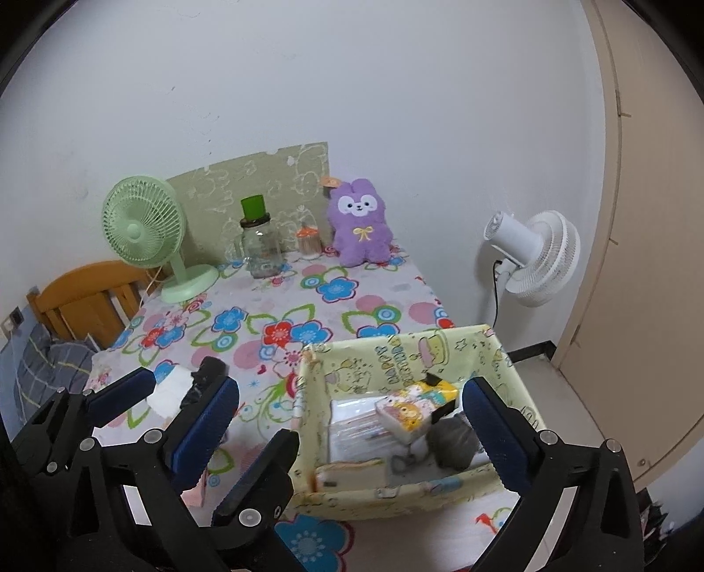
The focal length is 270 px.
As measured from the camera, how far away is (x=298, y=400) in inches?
8.18

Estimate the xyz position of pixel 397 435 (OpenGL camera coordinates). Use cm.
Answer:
(4.4, -12.4, -22.6)

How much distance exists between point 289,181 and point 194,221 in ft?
0.95

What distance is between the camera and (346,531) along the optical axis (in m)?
0.18

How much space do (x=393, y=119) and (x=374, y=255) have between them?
0.36m

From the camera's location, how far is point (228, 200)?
630 mm

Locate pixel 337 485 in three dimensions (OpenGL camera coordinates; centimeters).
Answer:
(-0.9, -13.4, -16.6)

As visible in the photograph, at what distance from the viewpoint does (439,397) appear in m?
0.24

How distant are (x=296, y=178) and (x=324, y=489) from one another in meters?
0.65

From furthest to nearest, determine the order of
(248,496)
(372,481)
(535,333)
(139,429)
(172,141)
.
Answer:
(535,333)
(172,141)
(139,429)
(372,481)
(248,496)

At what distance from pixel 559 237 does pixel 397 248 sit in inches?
17.05

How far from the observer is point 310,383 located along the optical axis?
0.780 feet

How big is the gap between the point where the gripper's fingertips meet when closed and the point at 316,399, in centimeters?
13.2

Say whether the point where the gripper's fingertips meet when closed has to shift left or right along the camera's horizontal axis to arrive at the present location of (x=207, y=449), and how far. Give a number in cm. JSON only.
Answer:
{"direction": "left", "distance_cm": 5.2}

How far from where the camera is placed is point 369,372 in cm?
27.7

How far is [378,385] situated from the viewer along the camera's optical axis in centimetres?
28.6

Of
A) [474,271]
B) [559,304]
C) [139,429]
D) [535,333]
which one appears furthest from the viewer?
[535,333]

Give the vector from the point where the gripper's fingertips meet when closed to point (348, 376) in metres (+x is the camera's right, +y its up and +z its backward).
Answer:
(-0.003, -0.043, -0.151)

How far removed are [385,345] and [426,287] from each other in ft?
0.93

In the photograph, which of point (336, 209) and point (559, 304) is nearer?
point (336, 209)

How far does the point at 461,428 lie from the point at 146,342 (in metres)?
0.57

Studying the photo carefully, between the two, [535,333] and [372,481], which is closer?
[372,481]

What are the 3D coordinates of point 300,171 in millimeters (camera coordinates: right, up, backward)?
(-123, 326, -619)

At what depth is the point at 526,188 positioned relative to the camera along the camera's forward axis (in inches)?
26.80

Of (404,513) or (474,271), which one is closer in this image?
(404,513)

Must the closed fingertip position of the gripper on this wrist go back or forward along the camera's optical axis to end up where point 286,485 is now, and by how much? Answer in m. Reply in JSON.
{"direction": "back", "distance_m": 0.050}

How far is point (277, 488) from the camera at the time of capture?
0.252 feet
